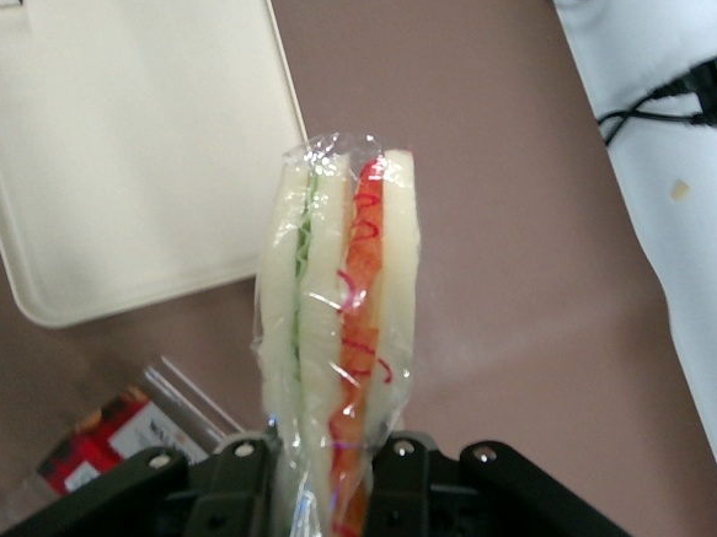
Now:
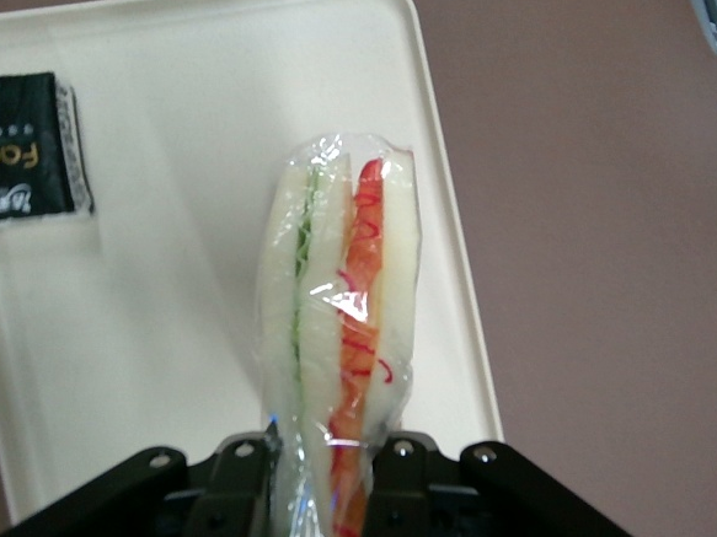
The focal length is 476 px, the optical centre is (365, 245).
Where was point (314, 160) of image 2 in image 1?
moved
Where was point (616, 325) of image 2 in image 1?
[395, 73]
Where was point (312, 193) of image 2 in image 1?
moved
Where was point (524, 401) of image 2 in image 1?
[328, 126]
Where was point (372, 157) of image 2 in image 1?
moved
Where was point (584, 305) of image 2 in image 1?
[370, 59]
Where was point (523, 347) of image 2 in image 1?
[325, 88]
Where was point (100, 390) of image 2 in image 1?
[36, 119]
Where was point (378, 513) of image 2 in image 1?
on the gripper
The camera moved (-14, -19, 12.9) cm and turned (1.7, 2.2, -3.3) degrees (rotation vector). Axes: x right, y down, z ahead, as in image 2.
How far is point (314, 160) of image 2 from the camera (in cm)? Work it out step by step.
Same point in image 1: it moved, so can't triangulate
Depth by eye: about 15.3 cm
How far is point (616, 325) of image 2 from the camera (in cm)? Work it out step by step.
Same point in image 1: (395, 73)
Lens distortion: small
Corrected for the turn = (395, 73) rotated by (-1.7, -2.2, 3.3) degrees = (386, 91)
Disparity in y = 91 - 325 = -234 px
Pixels from centre = 91 - 245 = -154 px
Depth = (focal length * move down - pixels from centre * move ahead) / disparity = (476 * (-19) - (-154) * 12.9) / (-234) = (-9044 - (-1986.6)) / (-234) = -7057.4 / (-234) = 30.2 cm
